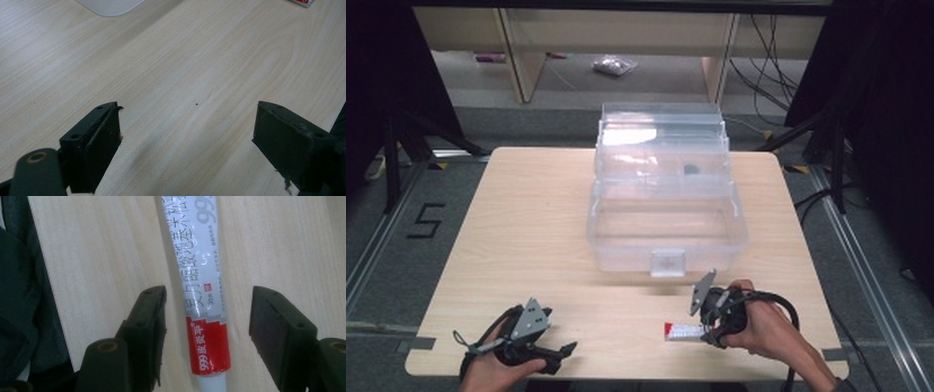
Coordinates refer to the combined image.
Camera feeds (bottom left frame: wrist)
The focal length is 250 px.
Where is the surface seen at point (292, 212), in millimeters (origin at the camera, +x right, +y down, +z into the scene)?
(65, -44, 128)

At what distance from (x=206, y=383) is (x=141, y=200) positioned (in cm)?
10.0

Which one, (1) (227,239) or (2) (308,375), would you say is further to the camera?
(1) (227,239)

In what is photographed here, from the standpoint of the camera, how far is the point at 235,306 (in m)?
0.135

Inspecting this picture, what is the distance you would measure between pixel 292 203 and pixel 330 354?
0.095m

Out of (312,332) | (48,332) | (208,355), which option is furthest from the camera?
(48,332)

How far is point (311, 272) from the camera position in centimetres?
13.2

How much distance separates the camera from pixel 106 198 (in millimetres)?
129

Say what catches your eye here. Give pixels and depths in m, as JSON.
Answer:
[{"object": "tube", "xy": [201, 266], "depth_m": 0.116}]

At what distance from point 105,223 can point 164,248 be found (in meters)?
0.033

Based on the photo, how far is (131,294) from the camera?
0.441 feet

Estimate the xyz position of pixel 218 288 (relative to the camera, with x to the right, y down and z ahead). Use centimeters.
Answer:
(2.2, -0.2, 11.7)

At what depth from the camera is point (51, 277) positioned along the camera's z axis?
0.437 ft

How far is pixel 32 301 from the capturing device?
0.735ft

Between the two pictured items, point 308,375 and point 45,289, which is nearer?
point 308,375

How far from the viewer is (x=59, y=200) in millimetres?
129

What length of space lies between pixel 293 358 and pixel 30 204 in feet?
0.461

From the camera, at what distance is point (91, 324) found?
136mm
